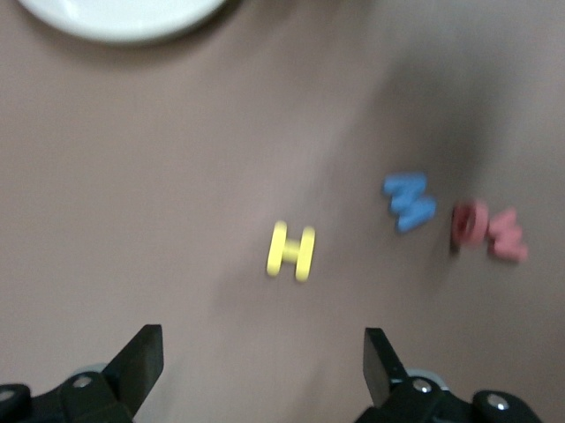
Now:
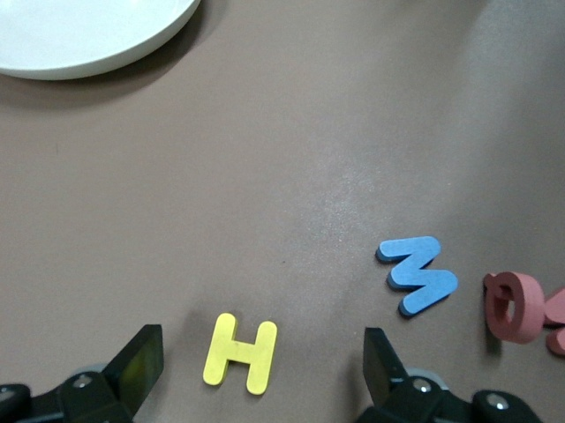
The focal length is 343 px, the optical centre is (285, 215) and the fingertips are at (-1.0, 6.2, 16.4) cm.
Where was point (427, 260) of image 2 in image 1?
[416, 192]
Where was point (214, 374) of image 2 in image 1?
[273, 269]
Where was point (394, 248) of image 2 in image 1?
[394, 184]
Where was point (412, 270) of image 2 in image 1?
[405, 198]
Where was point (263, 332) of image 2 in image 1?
[306, 235]
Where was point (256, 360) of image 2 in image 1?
[301, 258]
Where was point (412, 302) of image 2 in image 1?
[404, 223]
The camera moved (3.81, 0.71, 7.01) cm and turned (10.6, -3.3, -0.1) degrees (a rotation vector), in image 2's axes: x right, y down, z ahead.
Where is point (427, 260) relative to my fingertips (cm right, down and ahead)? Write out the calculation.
Match in image 1: (416, 192)
Lens distortion: small
Corrected for the turn = (416, 192) rotated by (-10.6, 3.3, 0.1) degrees = (440, 256)
Parallax in x = 440 - 427 = 13 px
Pixels from centre = 440 - 285 = 155 px
Depth = (focal length * move right - pixels from centre * move ahead) / parallax = (343 * 3.81 - 155 * 7.01) / 13 = (1306.83 - 1086.55) / 13 = 220.28 / 13 = 16.9 cm
Right of the camera = (x - centre x) * depth / focal length = (427 - 285) * 16.9 / 343 = 7.0 cm
Down from the camera = (y - centre y) * depth / focal length = (260 - 215) * 16.9 / 343 = 2.2 cm
Offset = (right, down, depth) - fingertips = (7.0, 2.2, 16.9) - (-1.0, 6.2, 16.4) = (8.0, -4.0, 0.5) cm
Would the fingertips close on that exact spot? no
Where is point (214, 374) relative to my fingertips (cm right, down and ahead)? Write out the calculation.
Match in image 1: (273, 269)
Lens distortion: small
Corrected for the turn = (273, 269) rotated by (-10.6, 3.3, 0.1) degrees = (293, 337)
Parallax in x = 293 - 214 = 79 px
Pixels from centre = 293 - 285 = 8 px
Depth = (focal length * move right - pixels from centre * move ahead) / parallax = (343 * 3.81 - 8 * 7.01) / 79 = (1306.83 - 56.08) / 79 = 1250.75 / 79 = 15.8 cm
Right of the camera = (x - centre x) * depth / focal length = (214 - 285) * 15.8 / 343 = -3.3 cm
Down from the camera = (y - centre y) * depth / focal length = (374 - 215) * 15.8 / 343 = 7.3 cm
Offset = (right, down, depth) - fingertips = (-3.3, 7.3, 15.8) - (-1.0, 6.2, 16.4) = (-2.3, 1.1, -0.6) cm
Would the fingertips close on that exact spot? maybe
